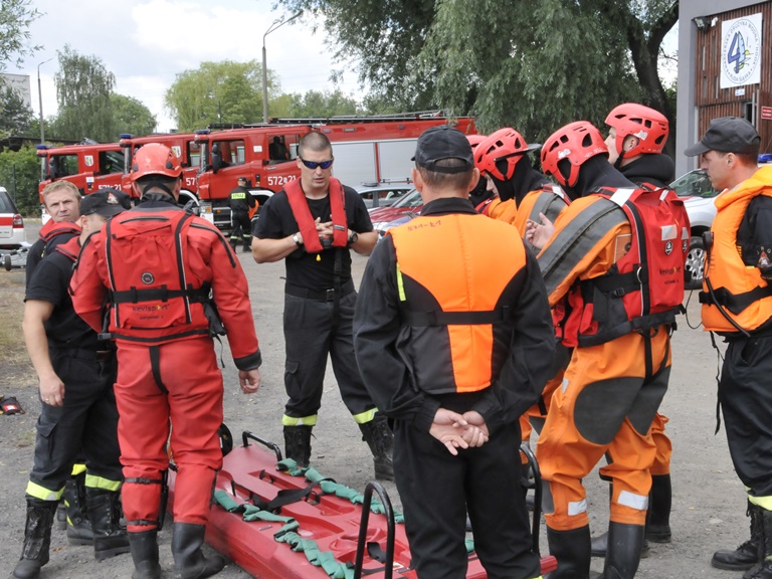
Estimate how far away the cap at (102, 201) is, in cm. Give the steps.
Opposite edges: (79, 204), (130, 204)
True size ~ 21.2 cm
Apparent size = 130 - 79 = 51 px
Focal length ~ 1420 px
Depth = focal length * true size / apparent size = 1420 * 21.2 / 51 = 590.3 cm
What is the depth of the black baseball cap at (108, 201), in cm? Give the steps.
Opposite edges: (79, 204), (130, 204)
True size ~ 21.2 cm
Apparent size = 130 - 79 = 51 px
Depth = focal length * true size / apparent size = 1420 * 21.2 / 51 = 590.3 cm
